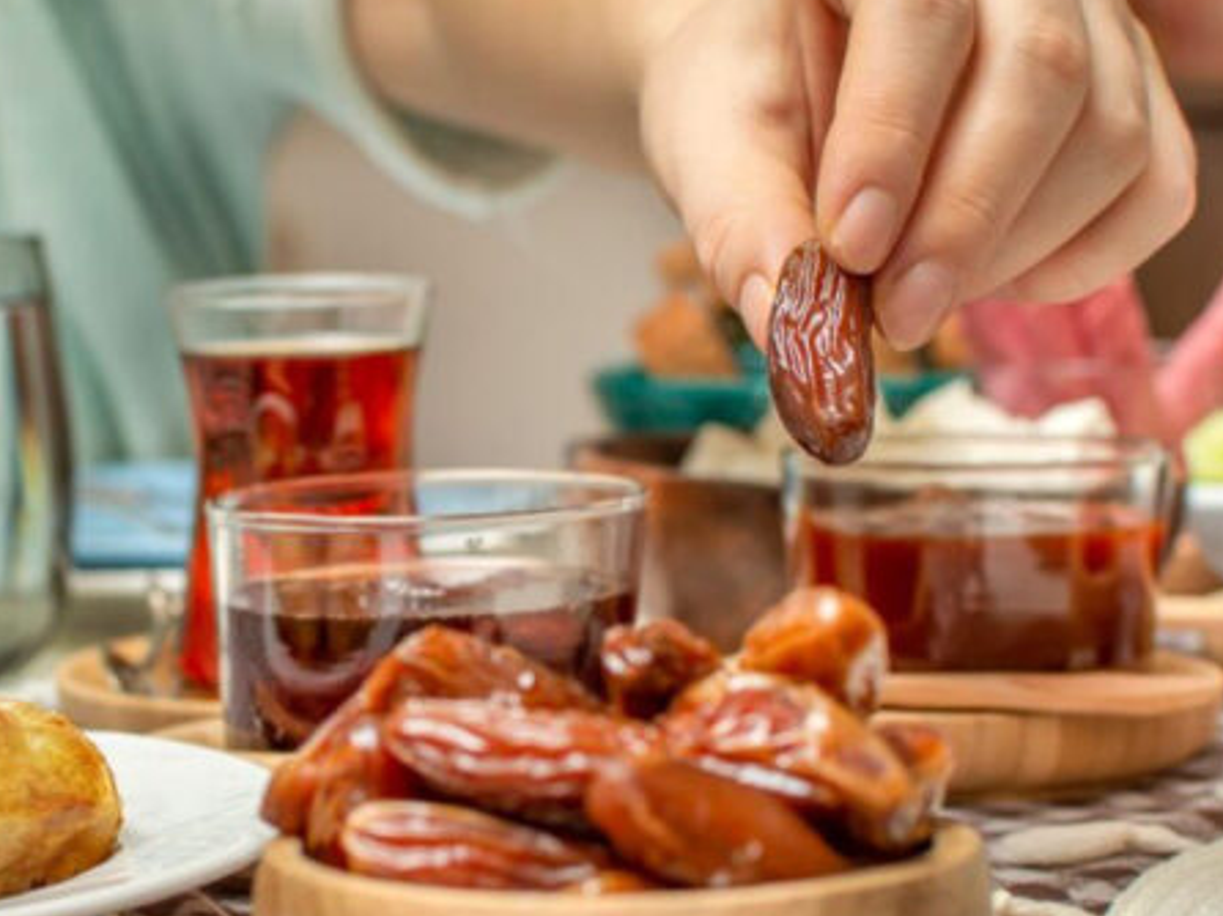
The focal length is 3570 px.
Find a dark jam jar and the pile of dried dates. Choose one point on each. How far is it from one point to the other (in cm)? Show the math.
Dark jam jar: pixel (407, 580), depth ≈ 69.2 cm
Pile of dried dates: pixel (621, 761), depth ≈ 52.3 cm
Offset across the image ≈ 4.1 cm
Depth offset = 69.2 - 52.3 = 16.9 cm
Straight-line distance = √(offset across the image² + depth offset²) = √(4.1² + 16.9²) = 17.4 cm
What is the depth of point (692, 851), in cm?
51.7
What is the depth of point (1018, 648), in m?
0.78
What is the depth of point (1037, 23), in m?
0.69
